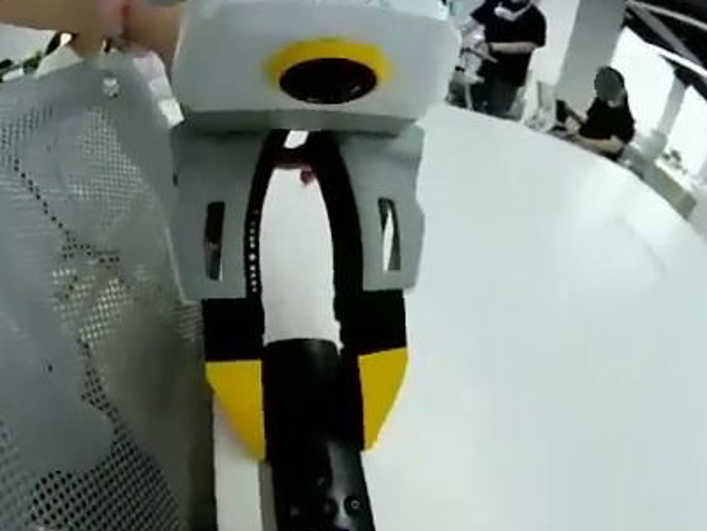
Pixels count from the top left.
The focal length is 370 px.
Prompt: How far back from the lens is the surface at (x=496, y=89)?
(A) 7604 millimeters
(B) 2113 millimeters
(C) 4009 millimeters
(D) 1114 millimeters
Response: B

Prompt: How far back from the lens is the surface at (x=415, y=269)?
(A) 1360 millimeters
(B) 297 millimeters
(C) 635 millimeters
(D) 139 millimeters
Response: D

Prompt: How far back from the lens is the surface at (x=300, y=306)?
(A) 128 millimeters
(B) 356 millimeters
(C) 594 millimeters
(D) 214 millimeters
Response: D

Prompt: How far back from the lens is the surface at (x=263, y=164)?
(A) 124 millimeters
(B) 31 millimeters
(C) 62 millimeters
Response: A

